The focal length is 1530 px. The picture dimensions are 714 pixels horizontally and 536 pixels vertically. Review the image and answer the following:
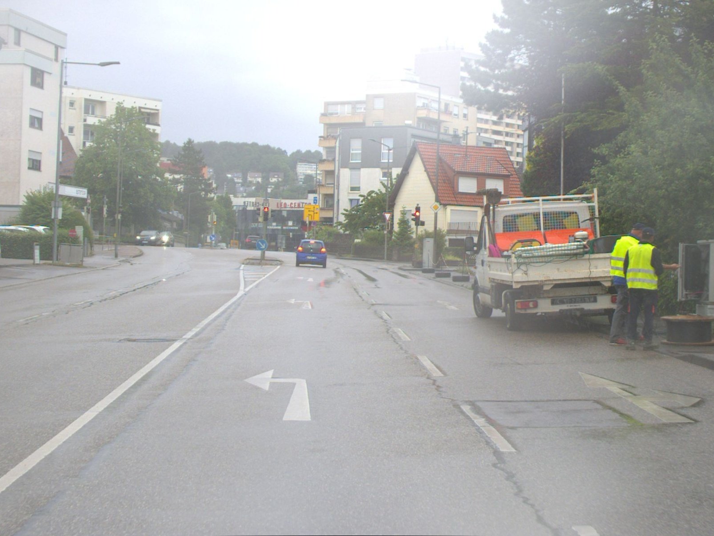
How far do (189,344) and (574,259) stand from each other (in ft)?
21.4

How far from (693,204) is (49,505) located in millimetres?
19076

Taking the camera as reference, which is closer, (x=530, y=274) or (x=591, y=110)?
(x=530, y=274)

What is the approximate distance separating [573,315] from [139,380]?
10.3 metres

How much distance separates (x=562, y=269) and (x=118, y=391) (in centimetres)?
1082

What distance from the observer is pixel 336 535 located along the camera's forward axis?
798 centimetres

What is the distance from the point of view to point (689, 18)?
42.1 meters

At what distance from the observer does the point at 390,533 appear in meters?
8.17

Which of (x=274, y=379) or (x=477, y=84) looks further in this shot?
(x=477, y=84)

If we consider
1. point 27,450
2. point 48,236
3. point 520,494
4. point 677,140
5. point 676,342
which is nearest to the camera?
point 520,494

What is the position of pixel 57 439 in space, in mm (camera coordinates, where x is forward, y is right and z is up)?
(11578, -2273, -1290)

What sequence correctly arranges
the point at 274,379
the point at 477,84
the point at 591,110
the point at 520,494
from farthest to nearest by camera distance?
the point at 477,84, the point at 591,110, the point at 274,379, the point at 520,494

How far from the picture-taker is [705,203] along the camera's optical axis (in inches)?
967

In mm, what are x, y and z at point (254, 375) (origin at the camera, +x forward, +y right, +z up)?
(16820, -1131, -1180)

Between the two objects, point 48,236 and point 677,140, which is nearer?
point 677,140

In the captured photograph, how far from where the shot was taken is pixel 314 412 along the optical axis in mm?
13698

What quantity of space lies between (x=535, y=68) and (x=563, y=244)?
23.0 meters

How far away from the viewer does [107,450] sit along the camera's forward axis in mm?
11257

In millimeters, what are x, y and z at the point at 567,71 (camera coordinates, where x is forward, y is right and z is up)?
(46676, 6428, 5934)

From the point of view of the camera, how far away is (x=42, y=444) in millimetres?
11386

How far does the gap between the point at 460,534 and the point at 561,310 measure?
55.2ft

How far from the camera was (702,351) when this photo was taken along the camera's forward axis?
20.8 m

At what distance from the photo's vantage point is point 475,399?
14.8 metres
